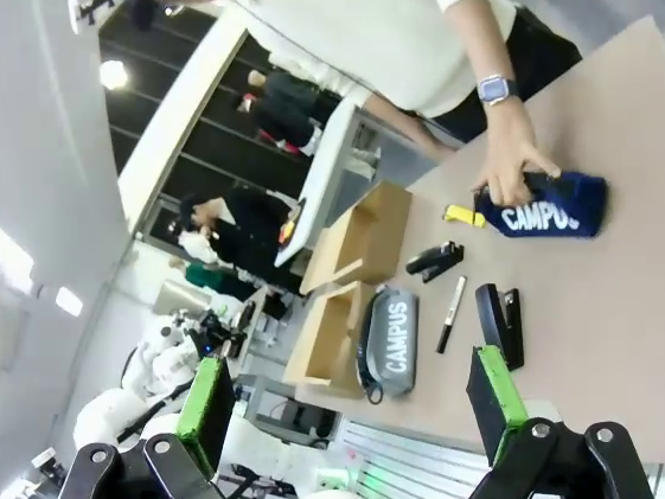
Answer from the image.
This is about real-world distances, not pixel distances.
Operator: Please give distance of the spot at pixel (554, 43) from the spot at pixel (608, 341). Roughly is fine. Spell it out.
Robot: Seventy centimetres.
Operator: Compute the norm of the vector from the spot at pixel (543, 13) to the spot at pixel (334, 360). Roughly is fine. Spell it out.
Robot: Two hundred twenty-six centimetres.
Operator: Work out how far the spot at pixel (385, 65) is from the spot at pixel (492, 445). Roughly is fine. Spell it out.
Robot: Eighty-eight centimetres.
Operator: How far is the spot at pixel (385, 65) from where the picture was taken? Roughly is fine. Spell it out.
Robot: Eighty-seven centimetres.
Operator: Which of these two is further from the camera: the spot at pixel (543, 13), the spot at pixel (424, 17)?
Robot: The spot at pixel (543, 13).
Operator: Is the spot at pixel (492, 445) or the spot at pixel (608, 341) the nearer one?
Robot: The spot at pixel (492, 445).
